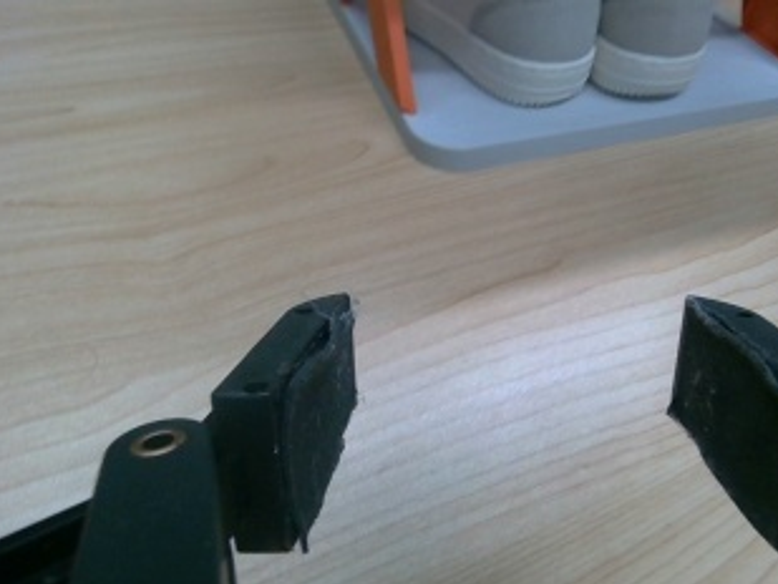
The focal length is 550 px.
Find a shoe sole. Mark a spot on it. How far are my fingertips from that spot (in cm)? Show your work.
Where the fingertips would meet: at (510, 338), depth: about 11.4 cm
Shoe sole: at (527, 81), depth: about 26.0 cm
Forward = object depth - fingertip depth = 26.0 - 11.4 = 14.6 cm
Right of the fingertips: about 2.1 cm
Down from the fingertips: about -11.3 cm
Total distance = sqrt(forward^2 + right^2 + down^2) = sqrt(14.6^2 + 2.1^2 + (-11.3)^2) = 18.6 cm
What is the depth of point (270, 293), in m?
0.20
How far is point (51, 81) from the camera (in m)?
0.25
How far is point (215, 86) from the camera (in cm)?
26.5
